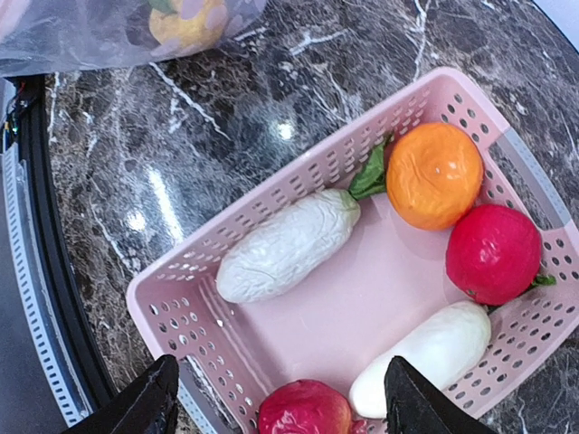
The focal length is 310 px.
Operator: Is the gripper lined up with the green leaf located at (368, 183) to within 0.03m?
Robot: no
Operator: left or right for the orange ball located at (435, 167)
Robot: right
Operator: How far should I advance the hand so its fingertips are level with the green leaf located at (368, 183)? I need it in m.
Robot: about 0.155m
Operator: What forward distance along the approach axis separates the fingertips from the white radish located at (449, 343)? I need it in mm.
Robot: about 67mm
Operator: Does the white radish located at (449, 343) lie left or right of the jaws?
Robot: right
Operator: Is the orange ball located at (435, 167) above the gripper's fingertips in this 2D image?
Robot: yes
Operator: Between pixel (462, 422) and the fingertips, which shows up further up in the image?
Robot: the fingertips
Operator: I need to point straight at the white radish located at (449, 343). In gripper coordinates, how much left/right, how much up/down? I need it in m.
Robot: right 0.118m, then down 0.072m
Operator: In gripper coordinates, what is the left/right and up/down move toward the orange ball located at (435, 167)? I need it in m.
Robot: right 0.109m, then up 0.033m
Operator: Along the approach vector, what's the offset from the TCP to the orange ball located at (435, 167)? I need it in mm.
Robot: about 135mm
